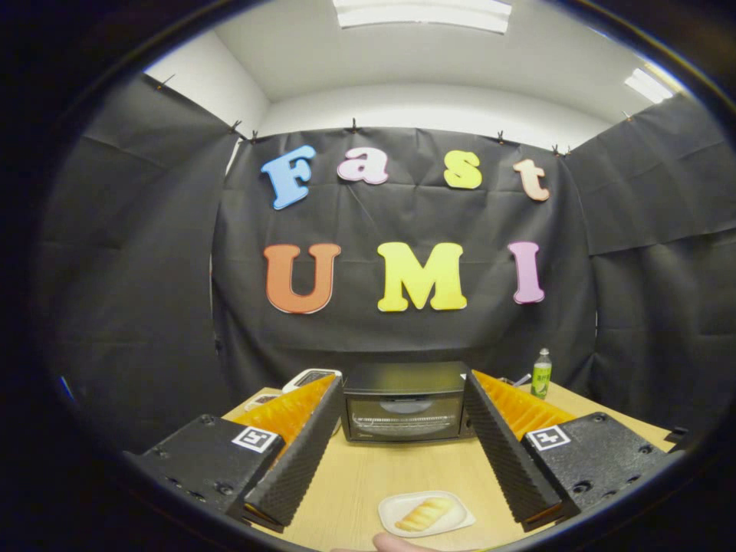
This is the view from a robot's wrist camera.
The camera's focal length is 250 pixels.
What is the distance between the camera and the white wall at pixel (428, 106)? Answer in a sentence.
The white wall at pixel (428, 106) lies at roughly 1119 mm from the camera.
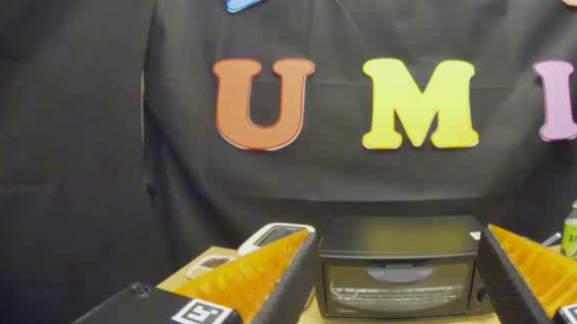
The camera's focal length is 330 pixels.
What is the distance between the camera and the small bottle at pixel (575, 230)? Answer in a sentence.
The small bottle at pixel (575, 230) lies at roughly 528 mm from the camera.
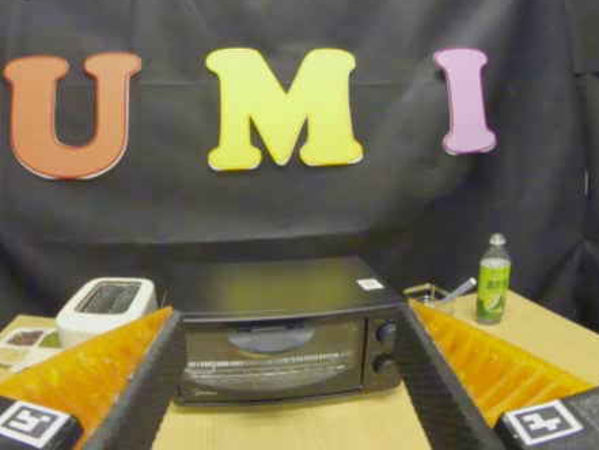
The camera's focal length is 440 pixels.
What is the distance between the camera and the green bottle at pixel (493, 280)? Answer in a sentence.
The green bottle at pixel (493, 280) lies at roughly 786 mm from the camera.
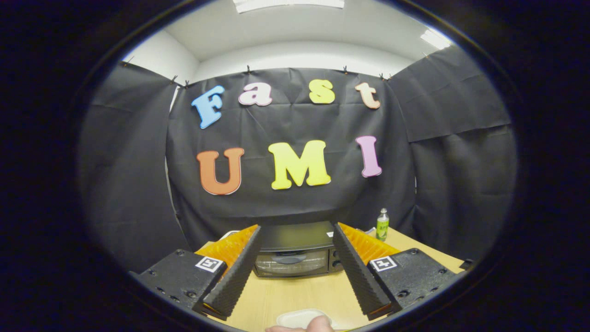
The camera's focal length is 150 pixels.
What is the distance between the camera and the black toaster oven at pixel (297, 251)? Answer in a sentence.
The black toaster oven at pixel (297, 251) lies at roughly 401 mm from the camera.
